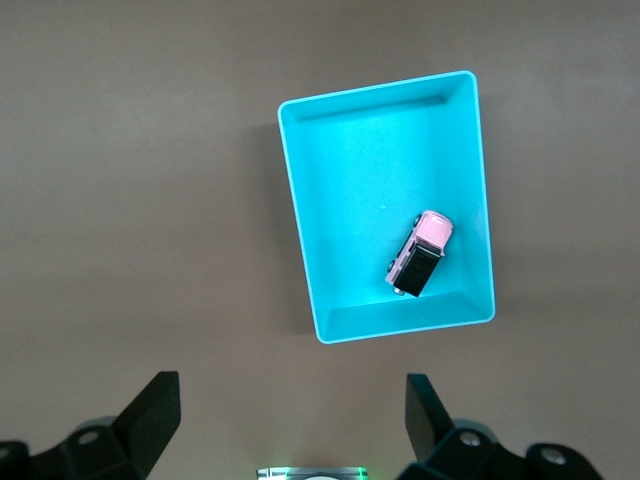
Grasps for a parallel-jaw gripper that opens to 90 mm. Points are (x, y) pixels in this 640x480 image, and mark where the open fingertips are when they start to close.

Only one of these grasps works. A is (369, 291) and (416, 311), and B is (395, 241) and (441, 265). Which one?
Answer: B

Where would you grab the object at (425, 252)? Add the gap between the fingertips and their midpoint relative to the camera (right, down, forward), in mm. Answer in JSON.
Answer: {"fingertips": [[393, 244], [441, 266]], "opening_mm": 80, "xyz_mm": [143, 22, 584]}

